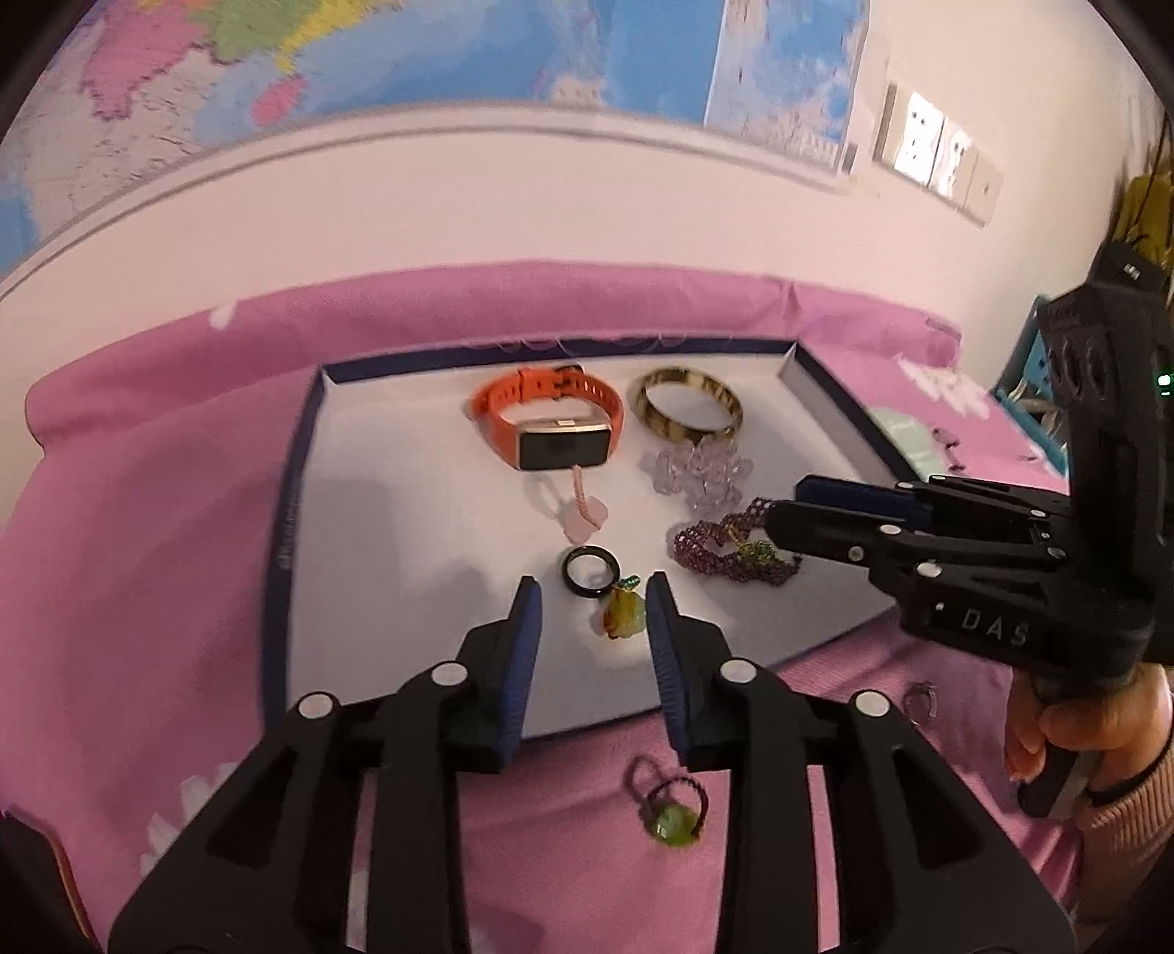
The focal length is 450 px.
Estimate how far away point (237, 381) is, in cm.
23.5
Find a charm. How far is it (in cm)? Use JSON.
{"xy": [625, 604], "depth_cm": 15.1}
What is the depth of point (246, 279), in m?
0.218
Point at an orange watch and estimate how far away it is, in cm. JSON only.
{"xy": [552, 442], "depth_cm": 19.4}
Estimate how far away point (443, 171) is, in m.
0.221
